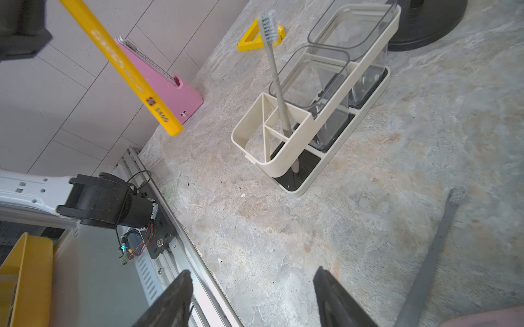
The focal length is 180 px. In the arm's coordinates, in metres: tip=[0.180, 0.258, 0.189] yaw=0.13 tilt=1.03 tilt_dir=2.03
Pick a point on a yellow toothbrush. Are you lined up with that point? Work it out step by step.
Yellow toothbrush: pixel (82, 18)
Where the gripper would land if it went straight down: (321, 278)
Offset right in the picture ~ -0.080 m
Offset up in the picture ~ 0.142 m
Picture right, in the arm's axes = (cos(yaw), sin(yaw)) = (cos(0.13), sin(0.13)) = (0.992, 0.130)
Picture up, in the arm's axes = (-sin(yaw), cos(yaw)) = (-0.130, 0.992)
Move = offset right * picture right + offset up * picture up = -0.080 * (0.992, 0.130) + 0.142 * (-0.130, 0.992) = (-0.098, 0.130) m
Target = tip + move = (0.180, 0.258) + (-0.098, 0.130) = (0.082, 0.388) m
Length of the move = sqrt((-0.098)**2 + 0.130**2) = 0.163 m
Lined up (within 0.02 m)? 0.163 >= 0.02, so no
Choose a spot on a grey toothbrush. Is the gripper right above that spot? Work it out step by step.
Grey toothbrush: pixel (268, 31)
Where the gripper would land if it went straight down: (321, 278)
Offset right in the picture ~ 0.018 m, after correcting for the viewing angle (in raw pixels, the point is left of the landing spot)
Offset up in the picture ~ 0.178 m
Picture right, in the arm's axes = (cos(yaw), sin(yaw)) = (cos(0.13), sin(0.13)) = (0.992, 0.130)
Picture up, in the arm's axes = (-sin(yaw), cos(yaw)) = (-0.130, 0.992)
Move = offset right * picture right + offset up * picture up = 0.018 * (0.992, 0.130) + 0.178 * (-0.130, 0.992) = (-0.005, 0.179) m
Target = tip + move = (0.180, 0.258) + (-0.005, 0.179) = (0.175, 0.437) m
Length of the move = sqrt((-0.005)**2 + 0.179**2) = 0.179 m
Lined up (within 0.02 m)? 0.179 >= 0.02, so no
